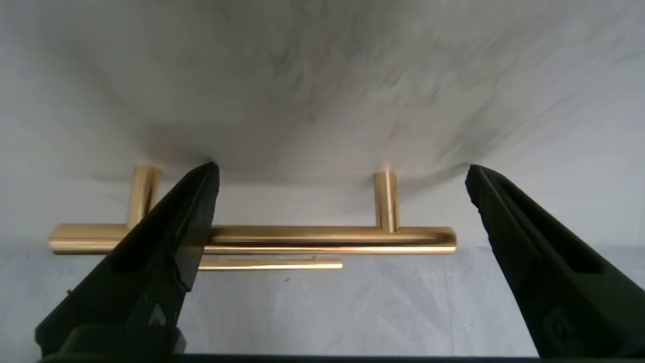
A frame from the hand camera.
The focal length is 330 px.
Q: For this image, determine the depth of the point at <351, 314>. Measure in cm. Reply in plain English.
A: The camera is 50.2 centimetres from the point at <351, 314>.
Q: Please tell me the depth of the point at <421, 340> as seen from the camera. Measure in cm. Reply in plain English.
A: Roughly 49.8 centimetres.
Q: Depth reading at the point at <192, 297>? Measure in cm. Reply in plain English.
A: The depth is 48.5 centimetres.
